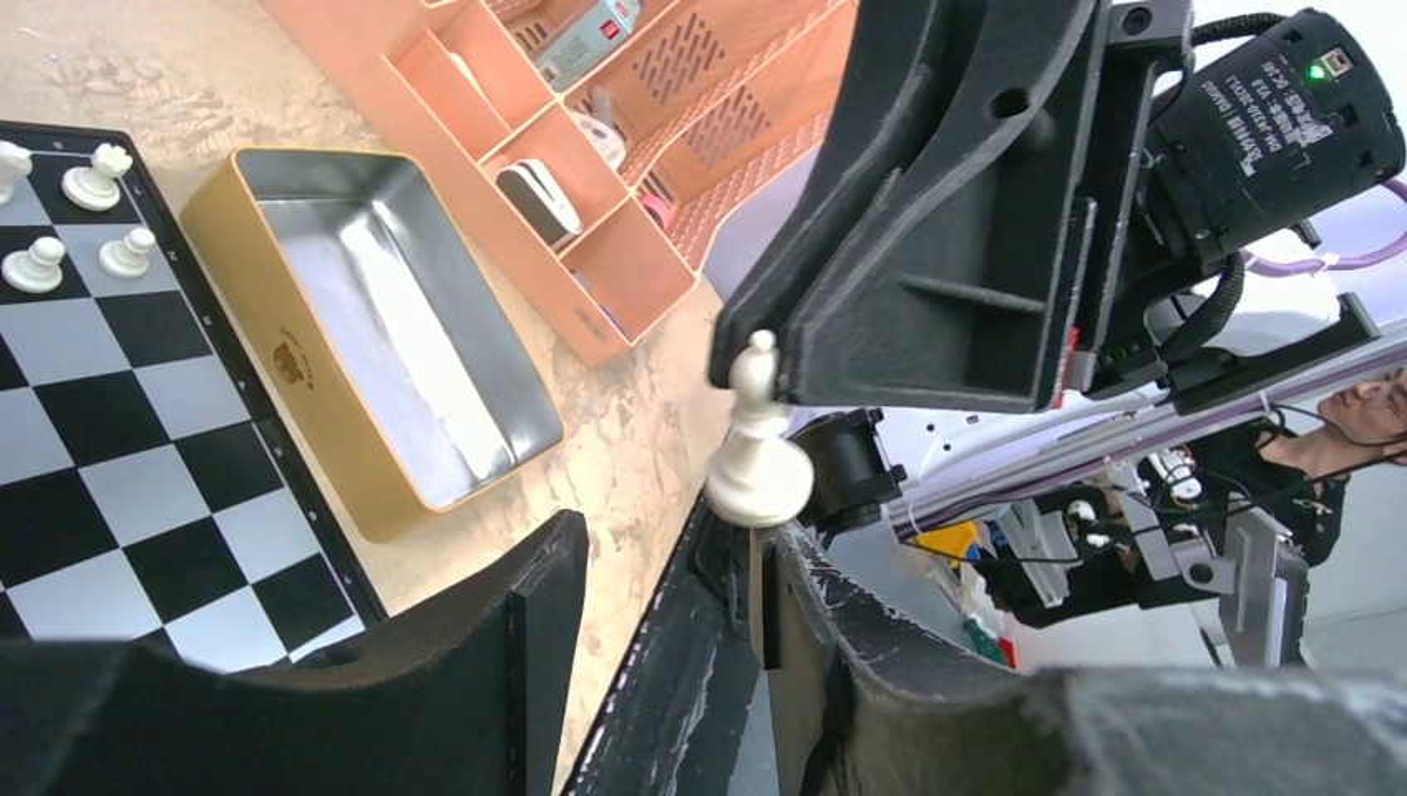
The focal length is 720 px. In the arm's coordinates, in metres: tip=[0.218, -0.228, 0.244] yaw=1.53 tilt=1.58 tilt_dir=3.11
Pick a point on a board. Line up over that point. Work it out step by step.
Board: at (173, 543)
Spot straight below the gripper: (222, 745)
Offset right in the image ≈ -0.047 m
Offset up in the image ≈ 0.059 m
Image right, in the arm's axes = (cos(yaw), sin(yaw)) = (cos(1.53), sin(1.53)) = (0.041, 0.999)
Image up, in the arm's axes = (-sin(yaw), cos(yaw)) = (-0.999, 0.041)
Move = offset right × image right + offset up × image up = -0.047 × (0.041, 0.999) + 0.059 × (-0.999, 0.041) = (-0.061, -0.045) m
Target = tip + move = (0.218, -0.228) + (-0.061, -0.045) = (0.157, -0.273) m
Length of the move = √((-0.061)² + (-0.045)²) = 0.076 m
Lined up before moving (within 0.02 m)? 0.076 ≥ 0.02, so no
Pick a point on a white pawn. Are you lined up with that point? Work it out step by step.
White pawn: at (90, 181)
Spot straight below the gripper: (222, 745)
Offset right in the image ≈ -0.141 m
Offset up in the image ≈ 0.174 m
Image right, in the arm's axes = (cos(yaw), sin(yaw)) = (cos(1.53), sin(1.53)) = (0.041, 0.999)
Image up, in the arm's axes = (-sin(yaw), cos(yaw)) = (-0.999, 0.041)
Move = offset right × image right + offset up × image up = -0.141 × (0.041, 0.999) + 0.174 × (-0.999, 0.041) = (-0.180, -0.134) m
Target = tip + move = (0.218, -0.228) + (-0.180, -0.134) = (0.038, -0.362) m
Length of the move = √((-0.180)² + (-0.134)²) = 0.224 m
Lined up (within 0.02 m)? 0.224 ≥ 0.02, so no
